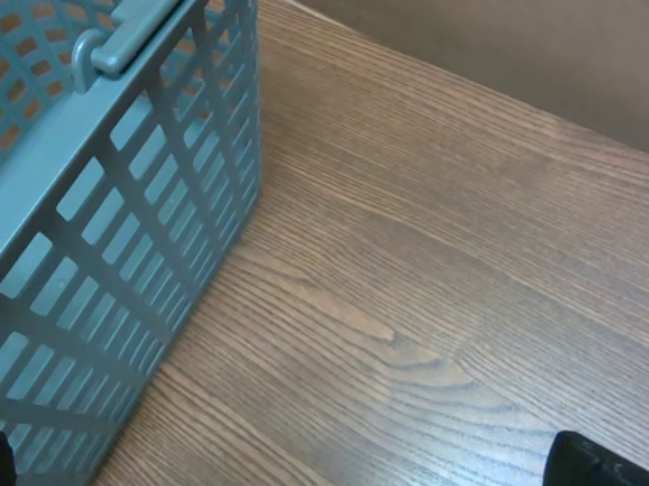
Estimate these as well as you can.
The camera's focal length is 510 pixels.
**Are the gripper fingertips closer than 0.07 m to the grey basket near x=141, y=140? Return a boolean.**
false

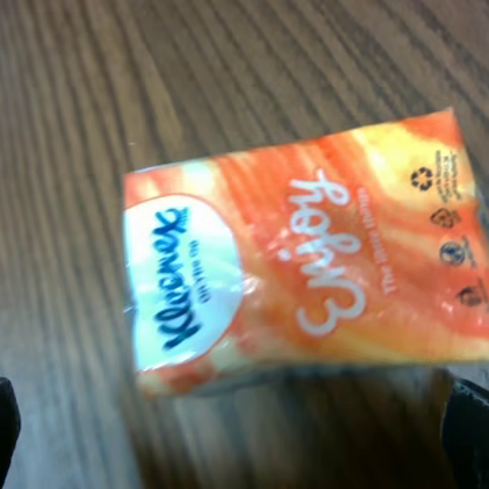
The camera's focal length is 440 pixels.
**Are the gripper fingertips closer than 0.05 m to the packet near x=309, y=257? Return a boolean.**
true

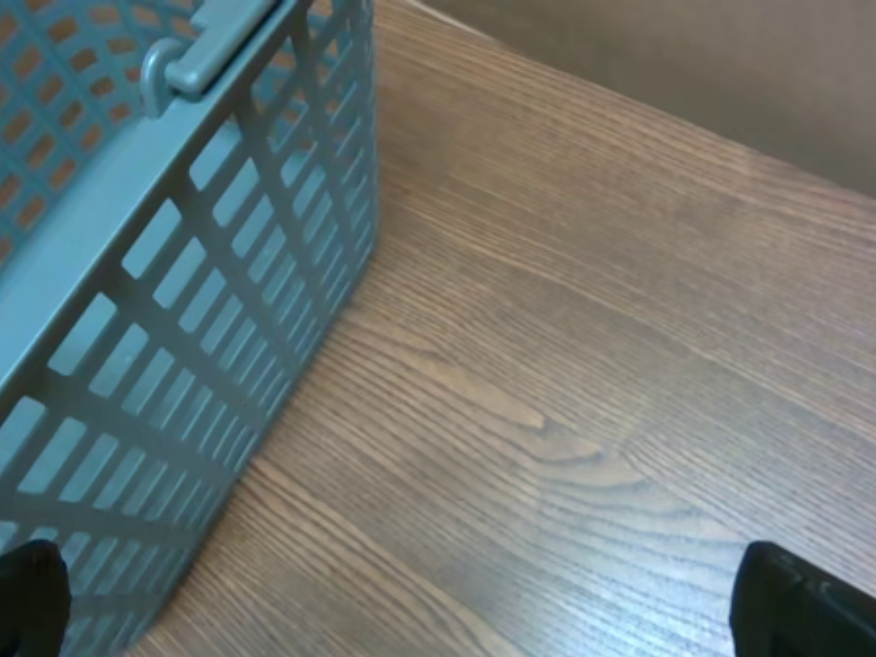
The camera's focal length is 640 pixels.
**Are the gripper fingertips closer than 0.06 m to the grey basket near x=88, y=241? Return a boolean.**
false

